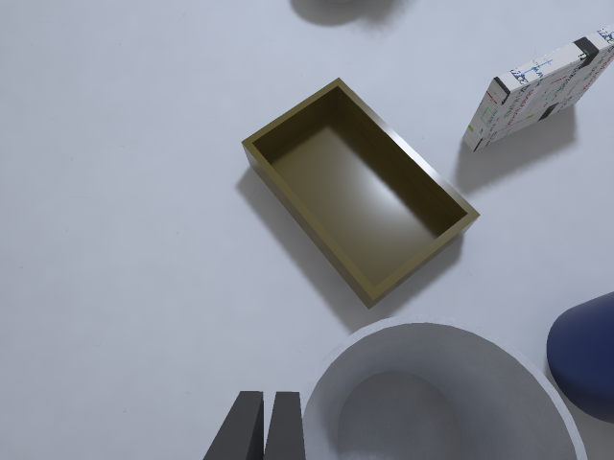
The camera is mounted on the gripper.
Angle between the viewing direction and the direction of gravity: 21°
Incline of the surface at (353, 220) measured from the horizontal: 0°
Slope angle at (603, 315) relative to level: 89°
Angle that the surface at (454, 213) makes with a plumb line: 0°
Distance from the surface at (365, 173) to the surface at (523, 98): 9 cm
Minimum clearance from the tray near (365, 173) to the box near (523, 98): 4 cm
